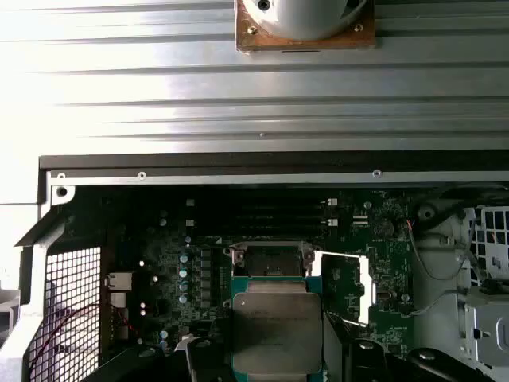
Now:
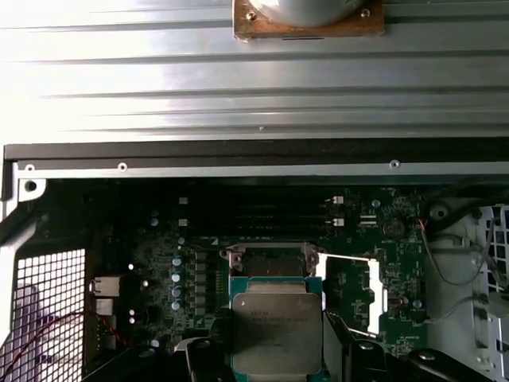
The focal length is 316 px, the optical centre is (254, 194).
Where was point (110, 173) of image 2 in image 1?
[130, 180]
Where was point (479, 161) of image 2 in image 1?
[449, 171]
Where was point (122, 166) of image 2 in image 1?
[141, 175]
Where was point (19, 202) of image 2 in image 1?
[52, 206]
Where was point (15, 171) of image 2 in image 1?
[48, 179]
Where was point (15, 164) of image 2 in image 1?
[48, 172]
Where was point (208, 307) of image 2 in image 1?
[213, 301]
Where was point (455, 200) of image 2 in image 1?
[441, 201]
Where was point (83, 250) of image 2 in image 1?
[98, 248]
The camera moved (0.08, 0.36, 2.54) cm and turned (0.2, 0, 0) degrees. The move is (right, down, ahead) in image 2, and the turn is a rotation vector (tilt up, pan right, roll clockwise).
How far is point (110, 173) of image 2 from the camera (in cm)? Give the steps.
Same point in image 1: (130, 180)
Lens distortion: small
Corrected for the turn = (130, 180) rotated by (-0.2, 0, 0) degrees = (130, 181)
Parallax in x = 130 - 110 = 20 px
Pixels from centre = 130 - 254 = -124 px
Depth = (focal length × move right - pixels from centre × move ahead) / parallax = (316 × 0.08 - (-124) × 2.54) / 20 = (25.28 - (-314.96)) / 20 = 340.24 / 20 = 17.0 cm
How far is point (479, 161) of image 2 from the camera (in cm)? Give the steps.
Same point in image 1: (449, 171)
Lens distortion: small
Corrected for the turn = (449, 171) rotated by (-0.2, 0, 0) degrees = (449, 172)
Parallax in x = 449 - 479 = -30 px
Pixels from centre = 449 - 254 = 195 px
Depth = (focal length × move right - pixels from centre × move ahead) / parallax = (316 × 0.08 - 195 × 2.54) / (-30) = (25.28 - 495.3) / (-30) = -470.02 / (-30) = 15.7 cm
